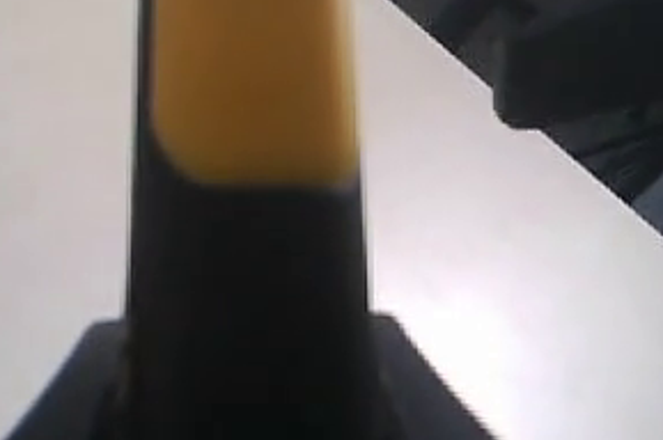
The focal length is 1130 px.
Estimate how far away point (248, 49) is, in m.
0.086
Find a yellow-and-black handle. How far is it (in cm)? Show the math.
Position in the image: (248, 411)
Edges: (141, 99), (352, 99)
Span in pixels = 352 − 141 = 211 px
True span ≈ 1.6 cm
Depth = focal length × true span / span in pixels = 1130 × 1.6 / 211 = 8.6 cm
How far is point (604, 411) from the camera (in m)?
0.604
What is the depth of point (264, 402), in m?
0.079
